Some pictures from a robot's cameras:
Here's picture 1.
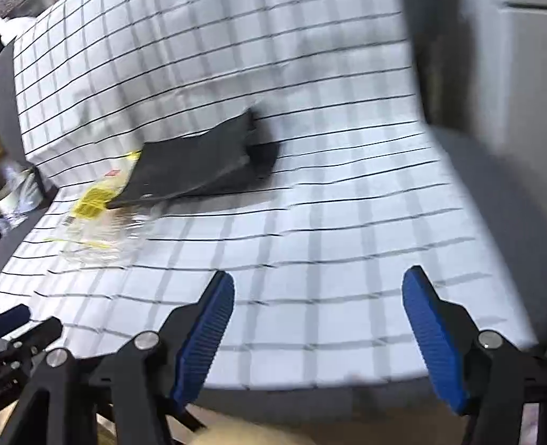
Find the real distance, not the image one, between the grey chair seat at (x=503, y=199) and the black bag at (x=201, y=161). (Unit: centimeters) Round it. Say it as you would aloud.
thirty-three centimetres
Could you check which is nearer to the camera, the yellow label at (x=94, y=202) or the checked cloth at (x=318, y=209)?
the checked cloth
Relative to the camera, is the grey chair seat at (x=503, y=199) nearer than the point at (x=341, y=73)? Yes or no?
yes
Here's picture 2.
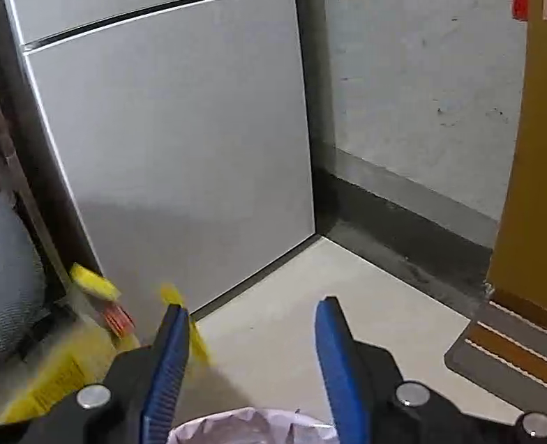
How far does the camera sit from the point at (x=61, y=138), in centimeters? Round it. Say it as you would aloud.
fifty-five centimetres
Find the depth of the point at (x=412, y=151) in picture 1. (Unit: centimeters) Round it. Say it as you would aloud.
thirty-five centimetres
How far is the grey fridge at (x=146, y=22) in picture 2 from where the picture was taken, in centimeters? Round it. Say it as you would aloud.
fifty-seven centimetres
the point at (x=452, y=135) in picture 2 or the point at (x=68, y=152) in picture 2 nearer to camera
the point at (x=68, y=152) in picture 2
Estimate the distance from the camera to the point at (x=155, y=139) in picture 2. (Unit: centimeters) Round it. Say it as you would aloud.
sixty-six centimetres
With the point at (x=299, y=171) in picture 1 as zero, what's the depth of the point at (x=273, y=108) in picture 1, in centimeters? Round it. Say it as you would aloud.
six centimetres
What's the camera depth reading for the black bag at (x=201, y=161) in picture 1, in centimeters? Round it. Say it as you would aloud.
thirty-eight centimetres
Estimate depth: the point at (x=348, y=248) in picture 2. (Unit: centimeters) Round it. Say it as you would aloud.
one hundred four centimetres
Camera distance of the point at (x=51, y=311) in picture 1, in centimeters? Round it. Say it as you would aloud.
thirty-one centimetres
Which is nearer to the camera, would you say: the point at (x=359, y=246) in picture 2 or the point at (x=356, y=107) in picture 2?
the point at (x=356, y=107) in picture 2
